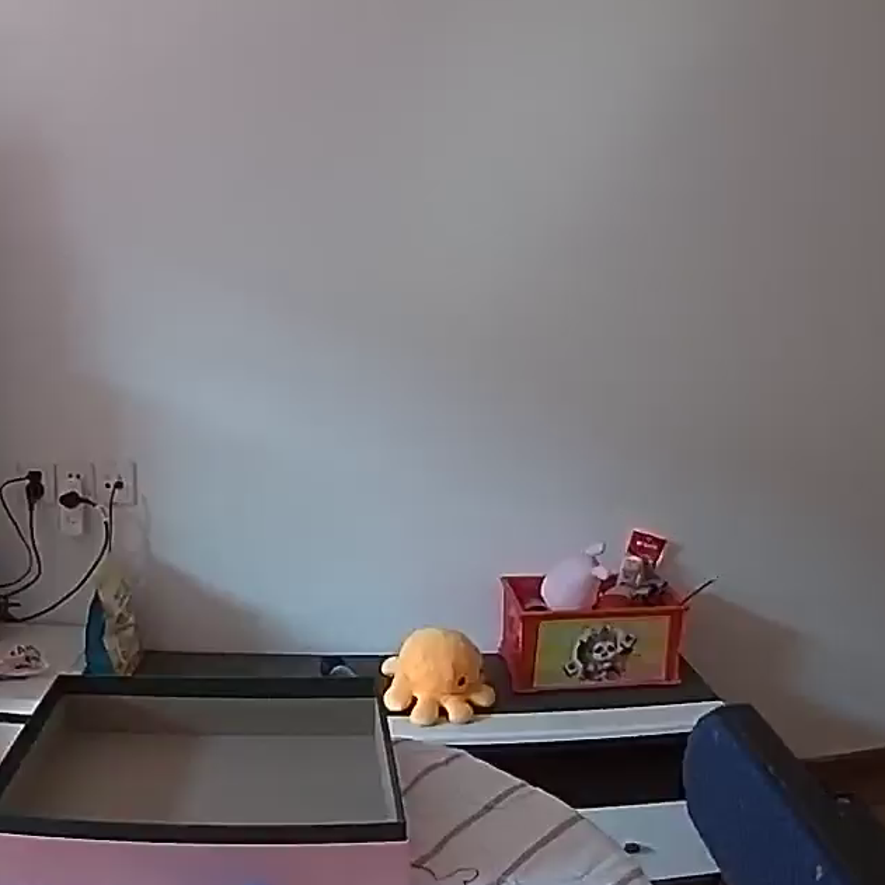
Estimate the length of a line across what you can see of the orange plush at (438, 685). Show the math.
Actual size ≈ 16.6 cm
Endpoints: (432, 627), (442, 722)
Size in the image = sqrt((442 - 432)^2 + (722 - 627)^2) = 96 px
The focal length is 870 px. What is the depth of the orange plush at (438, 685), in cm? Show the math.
Depth = focal length * actual size / size in the image = 870 * 16.6 / 96 = 150.4 cm
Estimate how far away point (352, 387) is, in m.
1.665
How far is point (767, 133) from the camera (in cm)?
156.0
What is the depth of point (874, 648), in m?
1.701
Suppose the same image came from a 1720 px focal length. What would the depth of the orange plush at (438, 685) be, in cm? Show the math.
Depth = focal length * actual size / size in the image = 1720 * 16.6 / 96 = 297.4 cm
